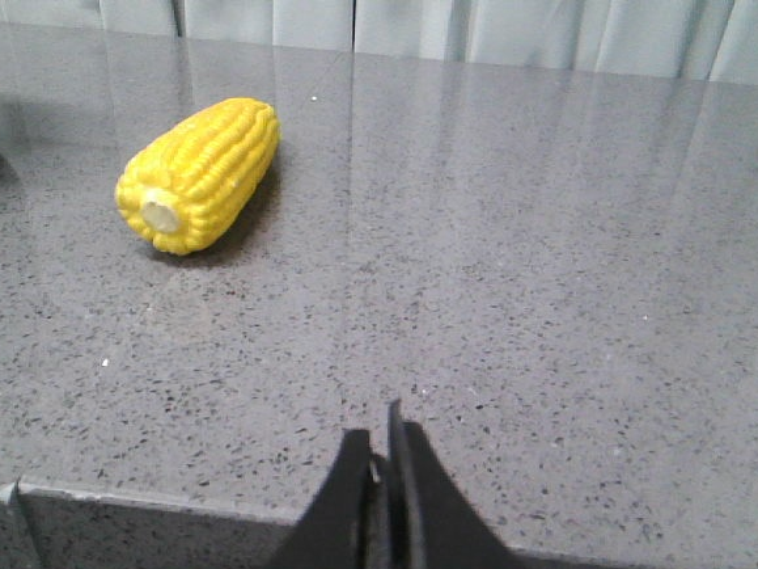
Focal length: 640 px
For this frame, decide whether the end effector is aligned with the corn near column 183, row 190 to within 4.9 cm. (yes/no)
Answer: no
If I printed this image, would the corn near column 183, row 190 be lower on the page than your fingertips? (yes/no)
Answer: no
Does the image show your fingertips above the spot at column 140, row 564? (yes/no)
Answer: yes
